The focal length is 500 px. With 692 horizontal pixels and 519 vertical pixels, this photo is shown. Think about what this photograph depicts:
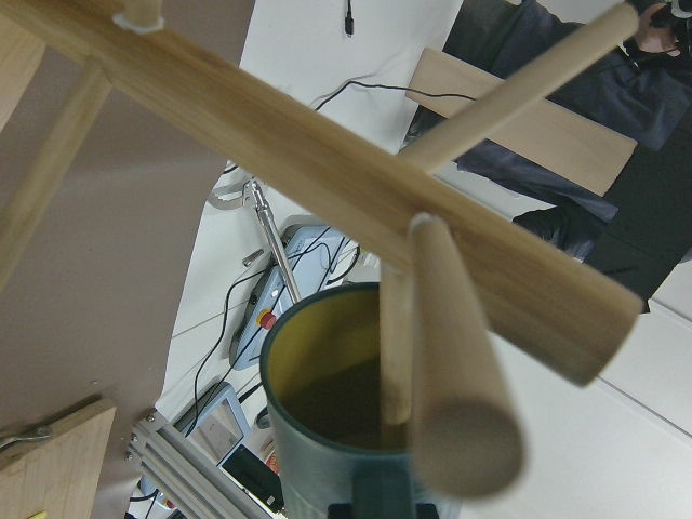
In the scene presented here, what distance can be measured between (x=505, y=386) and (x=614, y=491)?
276.5cm

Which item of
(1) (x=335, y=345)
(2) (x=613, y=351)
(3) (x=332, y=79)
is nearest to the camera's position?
(2) (x=613, y=351)

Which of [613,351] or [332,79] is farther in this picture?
[332,79]

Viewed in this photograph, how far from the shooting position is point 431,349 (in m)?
0.068

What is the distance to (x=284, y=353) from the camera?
18.1cm

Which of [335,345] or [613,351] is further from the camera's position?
[335,345]

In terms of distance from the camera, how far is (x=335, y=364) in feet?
0.655

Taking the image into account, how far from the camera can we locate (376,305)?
0.191m

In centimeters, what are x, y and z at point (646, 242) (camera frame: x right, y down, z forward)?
(48.4, -3.2, 81.1)

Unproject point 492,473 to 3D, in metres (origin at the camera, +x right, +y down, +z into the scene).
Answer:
(0.018, 0.026, 0.062)

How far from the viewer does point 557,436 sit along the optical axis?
7.874 feet

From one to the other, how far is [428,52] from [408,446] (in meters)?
0.890

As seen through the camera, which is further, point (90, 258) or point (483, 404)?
point (90, 258)

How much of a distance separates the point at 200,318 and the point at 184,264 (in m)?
0.317

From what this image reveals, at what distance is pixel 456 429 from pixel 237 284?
0.770 meters

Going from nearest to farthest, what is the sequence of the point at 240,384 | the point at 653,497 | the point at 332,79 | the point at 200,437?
the point at 332,79, the point at 200,437, the point at 240,384, the point at 653,497

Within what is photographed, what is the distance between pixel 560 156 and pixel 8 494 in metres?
0.859

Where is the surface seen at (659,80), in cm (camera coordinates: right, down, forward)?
(69.1, -40.3, 110.7)

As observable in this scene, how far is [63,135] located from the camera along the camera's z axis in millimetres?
148

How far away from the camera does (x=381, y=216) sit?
0.122 meters

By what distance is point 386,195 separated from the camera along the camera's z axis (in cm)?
12.2

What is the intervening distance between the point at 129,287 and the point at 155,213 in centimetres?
7.1

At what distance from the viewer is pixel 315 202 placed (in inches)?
5.17
